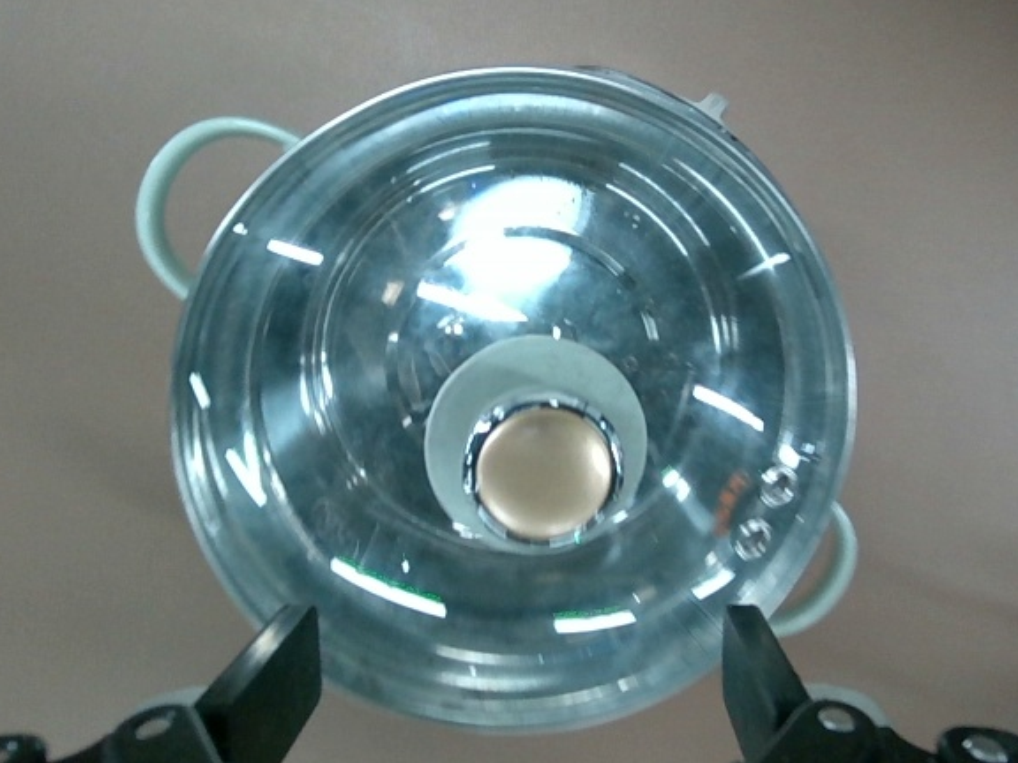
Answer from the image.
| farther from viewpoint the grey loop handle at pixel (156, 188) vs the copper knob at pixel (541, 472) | The grey loop handle. |
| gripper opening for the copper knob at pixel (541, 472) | 4 cm. |
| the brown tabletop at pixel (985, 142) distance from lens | 39 cm. |
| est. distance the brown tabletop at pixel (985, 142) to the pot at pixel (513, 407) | 35 cm. |
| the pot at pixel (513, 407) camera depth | 19 cm. |
